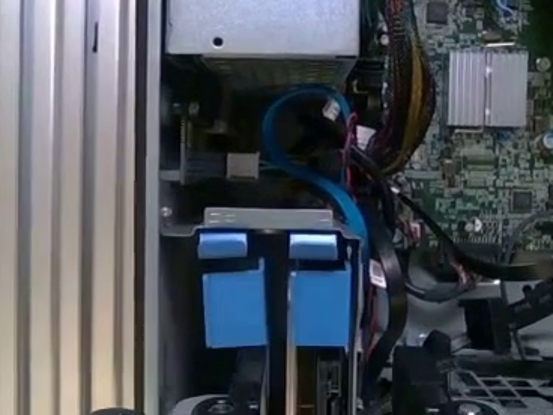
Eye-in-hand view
camera-nearest of the point at (313, 152) and the point at (0, 363): point at (313, 152)
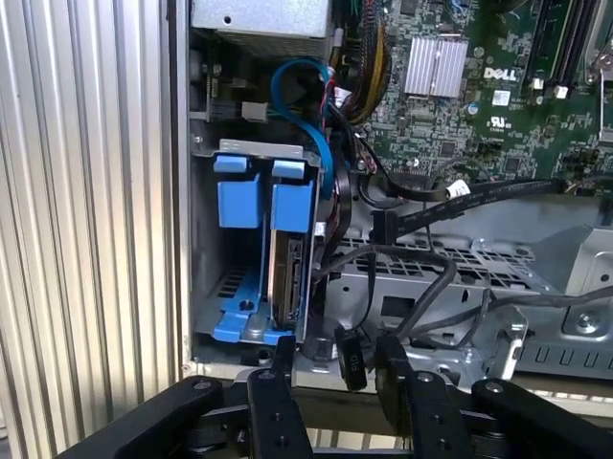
camera-nearest of the point at (296, 129) and the point at (104, 381): point at (296, 129)
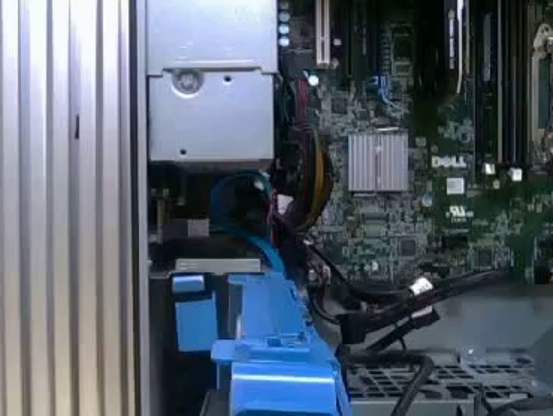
camera-nearest of the point at (172, 71) and the point at (290, 32): point at (172, 71)
